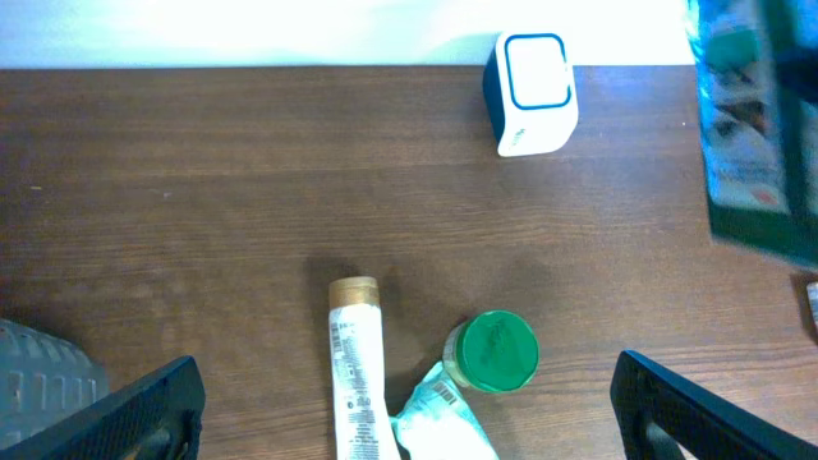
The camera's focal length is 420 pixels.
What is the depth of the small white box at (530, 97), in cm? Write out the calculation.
Real span: about 13.5 cm
Edge pixels: (523, 33), (536, 152)
Apparent span = sqrt((536 - 523)^2 + (152 - 33)^2) = 120 px
Depth = focal length * real span / apparent span = 420 * 13.5 / 120 = 47.2 cm
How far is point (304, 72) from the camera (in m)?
0.51
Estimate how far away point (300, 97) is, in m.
0.50
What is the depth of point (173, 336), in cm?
39.1
